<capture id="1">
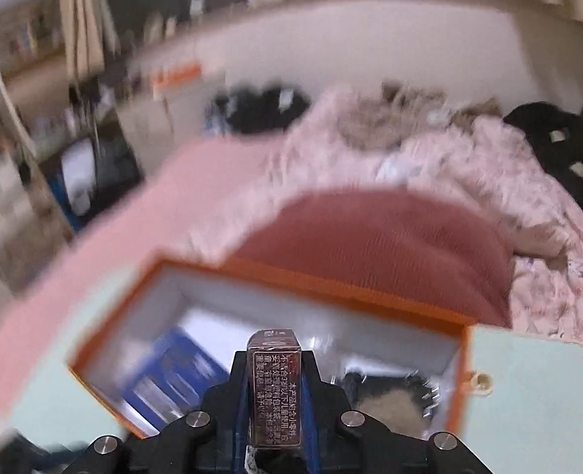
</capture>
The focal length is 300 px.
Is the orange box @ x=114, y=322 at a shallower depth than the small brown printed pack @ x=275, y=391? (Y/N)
N.
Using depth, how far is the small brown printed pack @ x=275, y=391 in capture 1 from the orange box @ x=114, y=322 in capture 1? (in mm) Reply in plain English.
The actual distance between the small brown printed pack @ x=275, y=391 in capture 1 and the orange box @ x=114, y=322 in capture 1 is close to 174 mm.
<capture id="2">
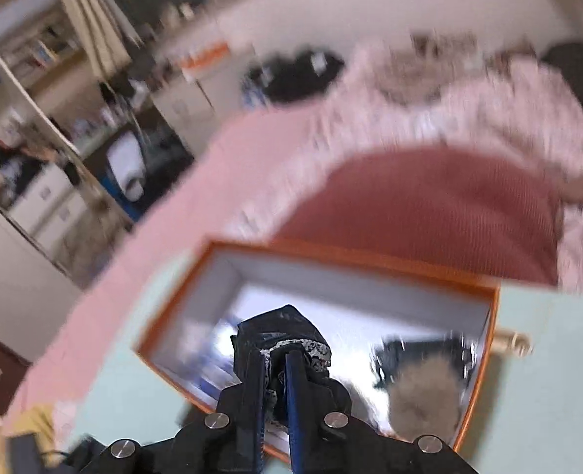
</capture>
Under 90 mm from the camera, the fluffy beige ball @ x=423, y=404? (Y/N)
N.
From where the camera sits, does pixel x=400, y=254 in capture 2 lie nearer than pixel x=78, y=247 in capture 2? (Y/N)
Y.
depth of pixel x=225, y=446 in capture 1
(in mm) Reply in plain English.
Along the camera's viewing axis, pixel x=225, y=446 in capture 1 is 60 mm out.
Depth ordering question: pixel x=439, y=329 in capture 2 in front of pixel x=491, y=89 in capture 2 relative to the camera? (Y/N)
Y.
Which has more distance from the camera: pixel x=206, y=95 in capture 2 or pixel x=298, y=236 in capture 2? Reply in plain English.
Comparing pixel x=206, y=95 in capture 2 and pixel x=298, y=236 in capture 2, the more distant object is pixel x=206, y=95 in capture 2.
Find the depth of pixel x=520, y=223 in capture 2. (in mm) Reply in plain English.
Looking through the camera, pixel x=520, y=223 in capture 2 is about 234 mm away.
